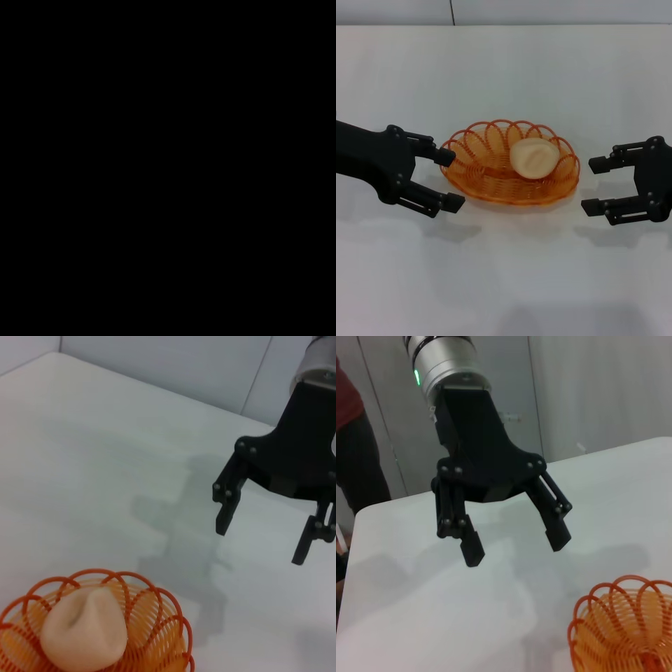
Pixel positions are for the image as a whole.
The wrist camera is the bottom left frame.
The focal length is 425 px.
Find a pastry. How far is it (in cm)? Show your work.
Pixel: (84, 631)
Edge pixels: (42, 648), (122, 614)
Span in the image = √((122 − 42)² + (648 − 614)²) = 87 px
Actual span ≈ 5.9 cm
Distance = focal length × actual span ÷ span in the image = 425 × 5.9 ÷ 87 = 28.8 cm
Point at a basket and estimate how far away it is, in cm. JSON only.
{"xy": [166, 633], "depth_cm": 32.4}
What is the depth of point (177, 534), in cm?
47.8
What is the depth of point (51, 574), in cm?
38.2
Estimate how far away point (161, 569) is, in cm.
42.5
